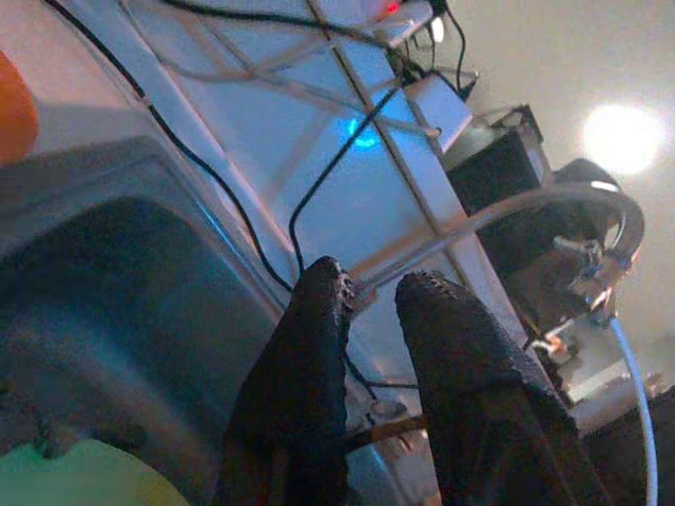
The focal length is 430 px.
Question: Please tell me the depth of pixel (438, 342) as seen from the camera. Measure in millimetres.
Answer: About 74 millimetres.

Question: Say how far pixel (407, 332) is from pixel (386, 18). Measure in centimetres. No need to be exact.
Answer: My estimate is 41 centimetres.

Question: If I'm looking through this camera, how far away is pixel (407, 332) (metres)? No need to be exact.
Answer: The depth is 0.09 metres.

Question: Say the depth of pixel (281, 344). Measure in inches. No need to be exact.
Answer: 3 inches.

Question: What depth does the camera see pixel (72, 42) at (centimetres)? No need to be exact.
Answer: 33 centimetres or so.

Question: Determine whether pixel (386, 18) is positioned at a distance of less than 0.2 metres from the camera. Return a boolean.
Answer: False

